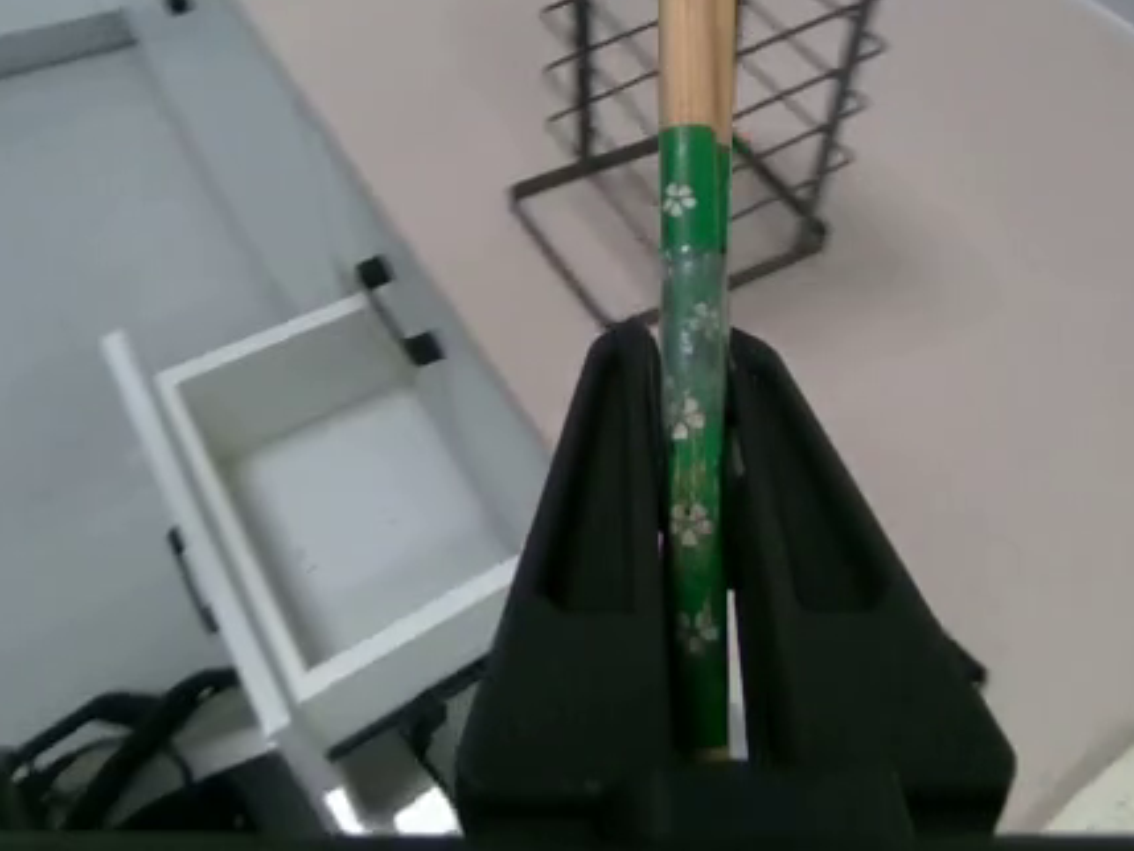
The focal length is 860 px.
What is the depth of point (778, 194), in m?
0.521
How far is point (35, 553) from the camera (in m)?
1.168
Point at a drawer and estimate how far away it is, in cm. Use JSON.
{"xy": [342, 445], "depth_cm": 86.1}
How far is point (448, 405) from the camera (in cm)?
63.8
